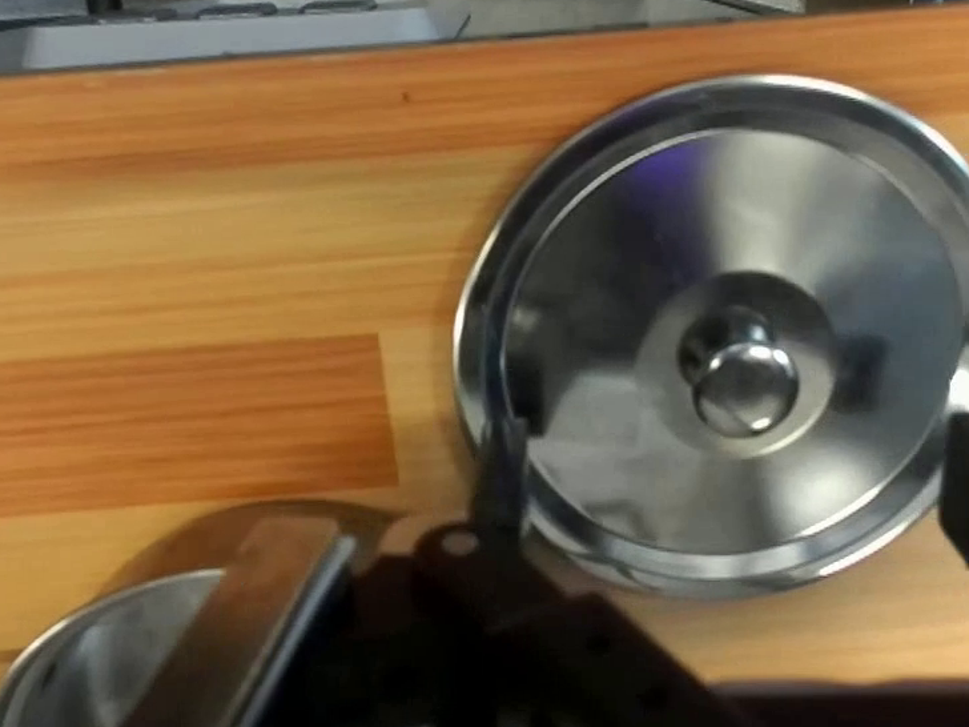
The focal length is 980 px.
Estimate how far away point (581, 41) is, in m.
0.151
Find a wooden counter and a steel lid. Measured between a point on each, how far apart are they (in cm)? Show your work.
Wooden counter: pixel (63, 253), depth ≈ 16.1 cm
Steel lid: pixel (739, 265), depth ≈ 16.1 cm
Difference across the image ≈ 11.1 cm
Depth difference = 16.1 - 16.1 = 0.0 cm
Distance = sqrt(difference across the image^2 + depth difference^2) = sqrt(11.1^2 + 0.0^2) = 11.1 cm
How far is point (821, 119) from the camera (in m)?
0.153
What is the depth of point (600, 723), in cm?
8.1
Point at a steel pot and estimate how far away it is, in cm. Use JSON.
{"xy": [83, 659], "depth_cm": 16.7}
